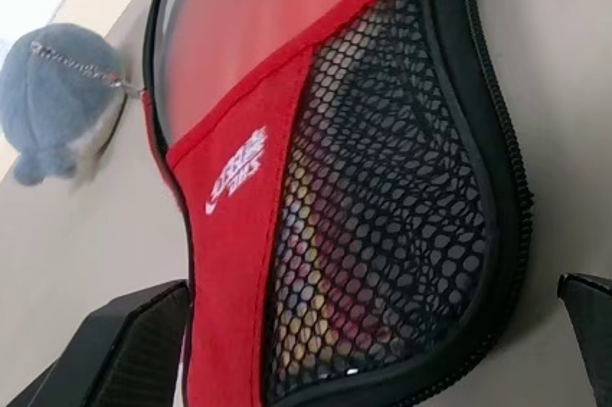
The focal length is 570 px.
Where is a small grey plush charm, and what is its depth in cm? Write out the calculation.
Pixel: (64, 88)
Edge pixels: (44, 28), (80, 167)
Span in pixels = √((80 - 44)² + (167 - 28)²) = 144 px
Actual span ≈ 8.6 cm
Distance from the camera = focal length · actual span / span in pixels = 570 · 8.6 / 144 = 34.0 cm
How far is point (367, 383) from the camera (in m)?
0.119
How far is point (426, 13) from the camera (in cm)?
14.0
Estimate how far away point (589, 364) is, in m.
0.097
